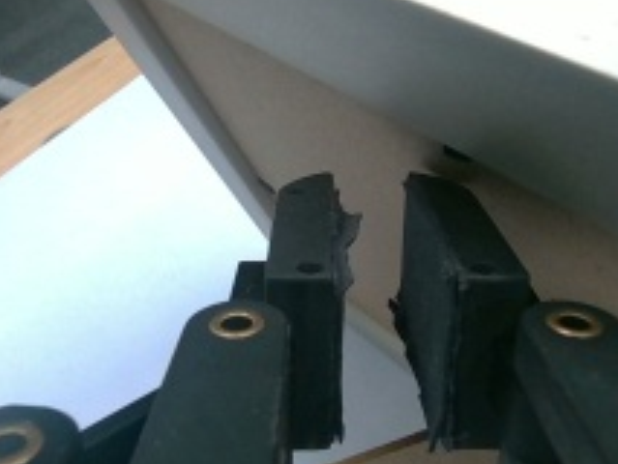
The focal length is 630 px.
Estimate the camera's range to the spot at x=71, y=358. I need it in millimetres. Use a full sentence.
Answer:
In camera coordinates, the spot at x=71, y=358 has a depth of 275 millimetres.
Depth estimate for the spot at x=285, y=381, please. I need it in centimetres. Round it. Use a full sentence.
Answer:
The spot at x=285, y=381 sits 7 centimetres from the camera.
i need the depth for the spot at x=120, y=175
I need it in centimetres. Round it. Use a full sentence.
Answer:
The distance from the camera to the spot at x=120, y=175 is 37 centimetres.
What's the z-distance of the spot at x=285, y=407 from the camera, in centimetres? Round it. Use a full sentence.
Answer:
The distance between the lens and the spot at x=285, y=407 is 7 centimetres.
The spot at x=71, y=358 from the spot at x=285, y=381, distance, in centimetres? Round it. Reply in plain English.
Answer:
Straight-line distance, the spot at x=71, y=358 to the spot at x=285, y=381: 23 centimetres.
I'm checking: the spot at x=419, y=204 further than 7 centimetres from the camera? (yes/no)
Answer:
yes
